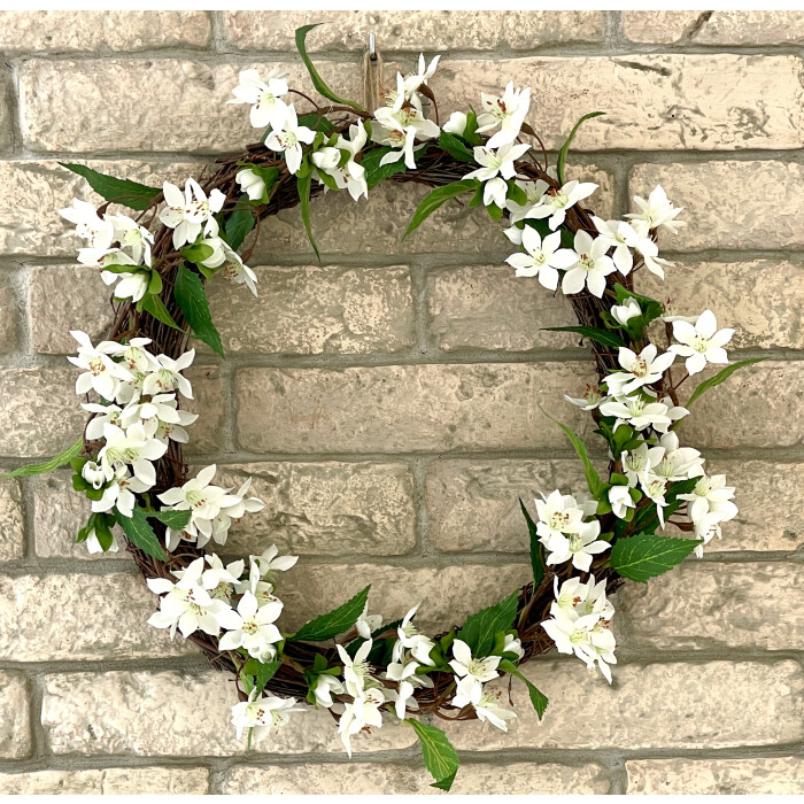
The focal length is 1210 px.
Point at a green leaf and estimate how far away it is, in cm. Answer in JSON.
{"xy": [116, 187], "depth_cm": 68.1}
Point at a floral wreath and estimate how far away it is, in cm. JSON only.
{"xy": [202, 508], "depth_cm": 68.2}
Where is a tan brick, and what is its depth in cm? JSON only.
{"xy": [412, 780], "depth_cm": 74.1}
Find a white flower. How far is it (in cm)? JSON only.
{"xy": [561, 201], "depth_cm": 67.9}
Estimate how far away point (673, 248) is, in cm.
72.5
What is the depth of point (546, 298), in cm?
72.7
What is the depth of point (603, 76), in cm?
72.1
